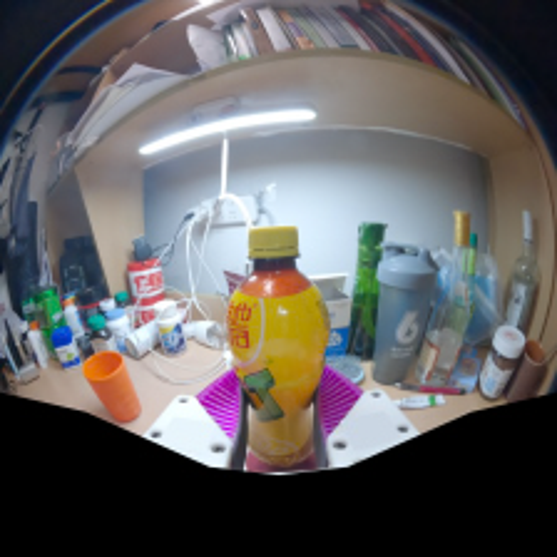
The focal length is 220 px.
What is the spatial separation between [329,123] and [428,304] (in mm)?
374

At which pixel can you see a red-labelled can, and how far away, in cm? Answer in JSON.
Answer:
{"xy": [147, 277], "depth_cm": 47.6}

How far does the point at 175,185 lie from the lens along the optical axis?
572mm

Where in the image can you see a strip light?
(230, 125)

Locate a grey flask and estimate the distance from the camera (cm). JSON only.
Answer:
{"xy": [404, 317], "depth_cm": 25.2}

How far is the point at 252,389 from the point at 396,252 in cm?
27.4

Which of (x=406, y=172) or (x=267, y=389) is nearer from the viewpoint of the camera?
(x=267, y=389)

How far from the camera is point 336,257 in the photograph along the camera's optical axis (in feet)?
1.82

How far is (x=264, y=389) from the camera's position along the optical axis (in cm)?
9.0

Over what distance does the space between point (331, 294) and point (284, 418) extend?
0.27 metres

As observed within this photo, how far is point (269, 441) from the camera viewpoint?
11.1 cm

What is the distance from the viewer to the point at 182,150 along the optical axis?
17.17 inches

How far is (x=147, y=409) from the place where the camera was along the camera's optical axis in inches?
9.42

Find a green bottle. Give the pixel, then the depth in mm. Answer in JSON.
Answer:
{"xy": [366, 289], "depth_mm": 354}

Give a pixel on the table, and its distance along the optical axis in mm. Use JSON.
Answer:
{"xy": [187, 379], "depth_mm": 328}

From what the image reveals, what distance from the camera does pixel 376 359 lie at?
30.0cm

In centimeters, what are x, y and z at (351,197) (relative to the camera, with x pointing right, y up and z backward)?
(18.4, 20.4, -50.9)

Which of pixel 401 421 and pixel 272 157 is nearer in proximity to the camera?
pixel 401 421

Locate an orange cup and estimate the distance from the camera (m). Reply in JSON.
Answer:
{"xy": [110, 384], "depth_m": 0.181}

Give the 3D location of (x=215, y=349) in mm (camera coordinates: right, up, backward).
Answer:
(-139, -154, -433)

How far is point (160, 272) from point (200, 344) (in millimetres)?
223

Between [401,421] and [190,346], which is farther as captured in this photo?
[190,346]

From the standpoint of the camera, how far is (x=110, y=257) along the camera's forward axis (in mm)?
436
